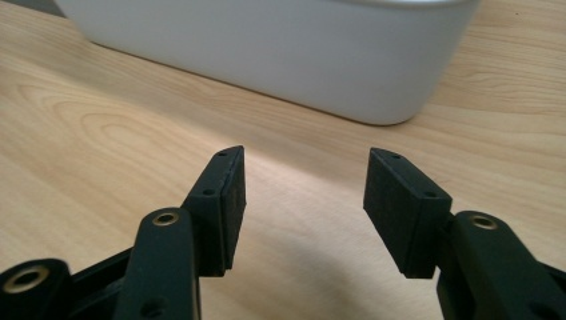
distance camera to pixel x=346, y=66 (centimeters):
15
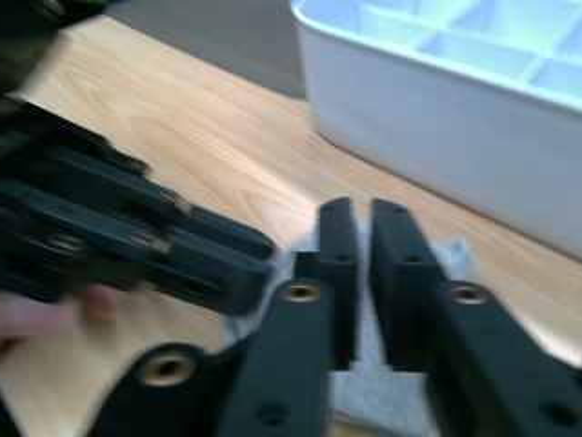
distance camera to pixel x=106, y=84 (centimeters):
34
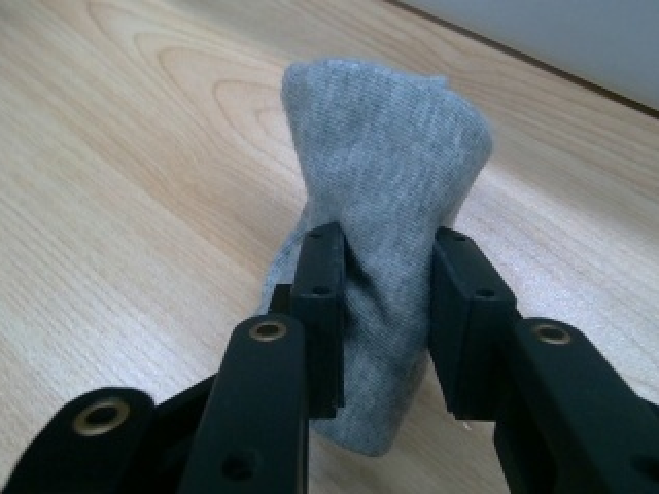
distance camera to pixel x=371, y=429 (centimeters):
9
